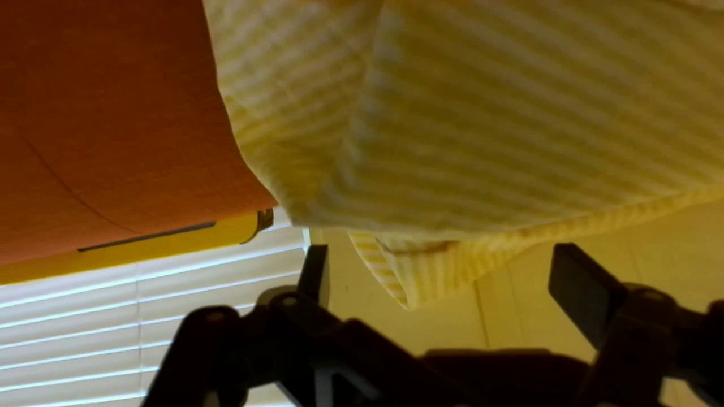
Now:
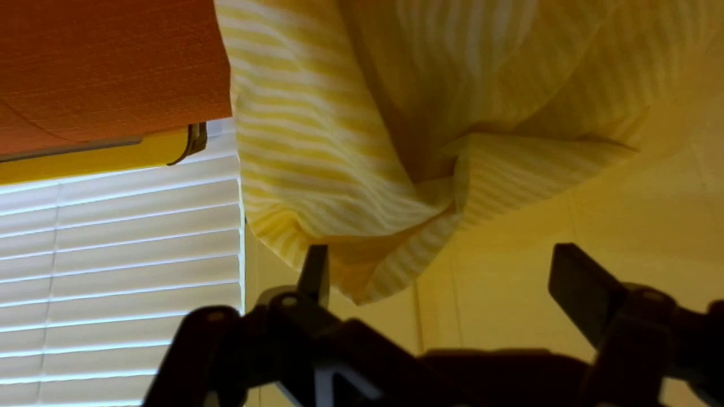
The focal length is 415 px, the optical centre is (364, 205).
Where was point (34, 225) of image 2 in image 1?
[117, 300]
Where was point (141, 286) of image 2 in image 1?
hidden
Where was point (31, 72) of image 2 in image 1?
[125, 190]
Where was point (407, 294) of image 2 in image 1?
hidden
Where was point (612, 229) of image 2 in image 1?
[683, 285]
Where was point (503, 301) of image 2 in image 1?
hidden
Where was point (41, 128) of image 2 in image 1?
[129, 229]
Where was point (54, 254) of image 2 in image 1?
[139, 326]
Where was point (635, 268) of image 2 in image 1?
hidden
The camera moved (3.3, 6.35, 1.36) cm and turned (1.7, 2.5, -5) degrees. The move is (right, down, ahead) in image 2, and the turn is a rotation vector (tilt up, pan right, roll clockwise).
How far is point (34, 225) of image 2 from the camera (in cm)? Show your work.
Match in image 1: (117, 300)
Lens distortion: small
With the camera's turn undone = (117, 300) rotated by (-1.7, -2.5, 5) degrees = (82, 292)
Shift in y = 292 - 225 = 67 px
Pixels from centre = 292 - 205 = 87 px
Depth = (focal length · move down - pixels from centre · move ahead) / shift = (415 · 6.35 - 87 · 1.36) / 67 = (2635.25 - 118.32) / 67 = 2516.93 / 67 = 37.6 cm
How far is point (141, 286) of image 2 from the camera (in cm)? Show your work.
Match in image 1: hidden, so can't triangulate
Depth by eye ≈ 33.9 cm
